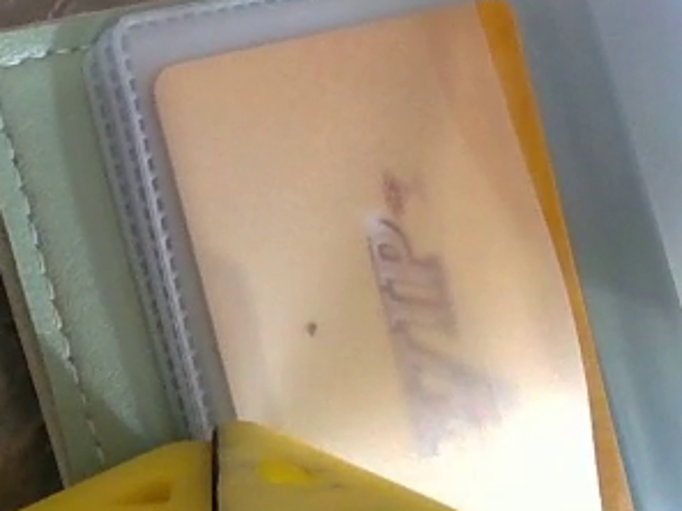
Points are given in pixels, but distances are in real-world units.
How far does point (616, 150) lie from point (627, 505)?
4.8 cm

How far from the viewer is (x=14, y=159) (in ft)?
0.289

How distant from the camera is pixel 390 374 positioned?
4.26 inches

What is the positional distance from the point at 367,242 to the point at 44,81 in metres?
0.041

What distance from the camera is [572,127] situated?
130mm

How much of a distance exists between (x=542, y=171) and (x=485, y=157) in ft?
0.033

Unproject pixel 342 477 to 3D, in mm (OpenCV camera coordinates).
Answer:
(0, 19, 82)

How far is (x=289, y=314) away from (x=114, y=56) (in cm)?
3.4

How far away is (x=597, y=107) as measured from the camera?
13.1 cm

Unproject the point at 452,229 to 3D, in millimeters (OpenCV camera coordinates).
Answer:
(13, -3, 114)

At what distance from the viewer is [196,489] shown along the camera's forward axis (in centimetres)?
8.0

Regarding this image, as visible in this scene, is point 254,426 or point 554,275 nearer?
point 254,426

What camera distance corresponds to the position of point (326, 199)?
10.3 centimetres

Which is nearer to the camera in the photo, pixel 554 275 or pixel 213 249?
pixel 213 249

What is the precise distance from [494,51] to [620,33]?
0.024 m

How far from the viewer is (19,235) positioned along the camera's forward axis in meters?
0.088

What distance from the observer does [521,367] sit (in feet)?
0.393

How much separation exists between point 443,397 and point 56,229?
1.98 inches

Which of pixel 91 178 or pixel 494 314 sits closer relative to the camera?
pixel 91 178

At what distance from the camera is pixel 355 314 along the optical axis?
0.346 feet

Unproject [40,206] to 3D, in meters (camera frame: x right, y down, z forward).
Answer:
(-0.030, -0.005, 0.089)
